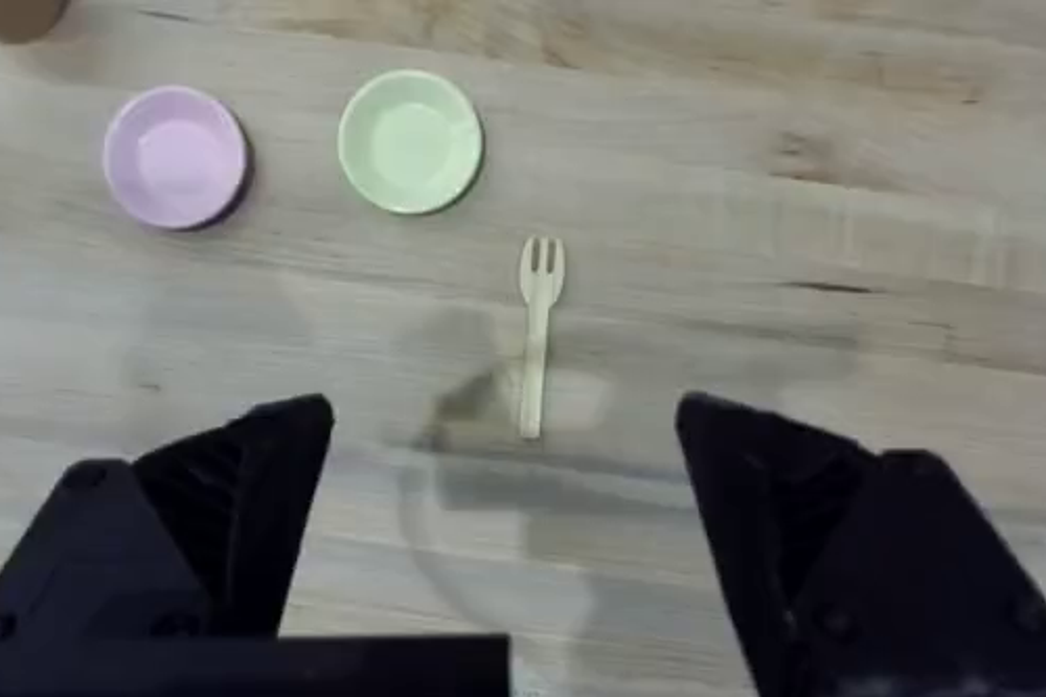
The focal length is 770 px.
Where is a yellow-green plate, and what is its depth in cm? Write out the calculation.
Pixel: (413, 137)
Edges: (339, 141), (482, 141)
Span in pixels = 482 − 339 = 143 px
Real span ≈ 7.9 cm
Depth = focal length × real span ÷ span in pixels = 770 × 7.9 ÷ 143 = 42.5 cm
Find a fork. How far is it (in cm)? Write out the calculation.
Pixel: (542, 252)
Edges: (541, 237), (541, 432)
Span in pixels = 432 − 237 = 195 px
Real span ≈ 11.0 cm
Depth = focal length × real span ÷ span in pixels = 770 × 11.0 ÷ 195 = 43.4 cm
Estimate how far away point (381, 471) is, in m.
0.43
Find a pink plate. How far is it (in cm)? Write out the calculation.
Pixel: (176, 145)
Edges: (174, 86), (174, 229)
Span in pixels = 229 − 86 = 143 px
Real span ≈ 7.9 cm
Depth = focal length × real span ÷ span in pixels = 770 × 7.9 ÷ 143 = 42.5 cm
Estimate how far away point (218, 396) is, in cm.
43.6
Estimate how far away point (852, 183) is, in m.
0.43
